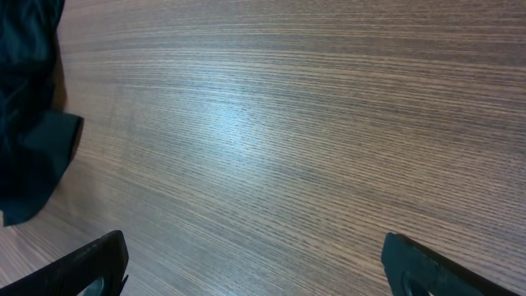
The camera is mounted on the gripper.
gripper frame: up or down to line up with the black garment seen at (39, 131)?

Down

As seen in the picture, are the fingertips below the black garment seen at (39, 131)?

Yes

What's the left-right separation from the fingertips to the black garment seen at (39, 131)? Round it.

Left: 0.28 meters

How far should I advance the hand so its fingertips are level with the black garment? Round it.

Around 0.24 meters

